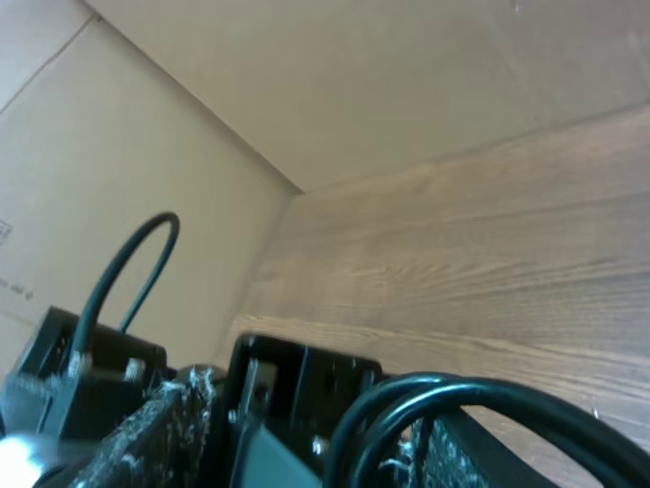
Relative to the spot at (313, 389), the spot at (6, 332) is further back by 69.2 centimetres.
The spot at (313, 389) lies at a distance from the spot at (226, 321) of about 103.3 centimetres.
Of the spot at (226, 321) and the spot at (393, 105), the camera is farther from the spot at (226, 321).
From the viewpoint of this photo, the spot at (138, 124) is 105.3 centimetres away.
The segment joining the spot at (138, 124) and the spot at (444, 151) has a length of 72.1 centimetres.
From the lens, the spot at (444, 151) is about 88.9 centimetres away.
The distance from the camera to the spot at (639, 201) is 56.6 centimetres.
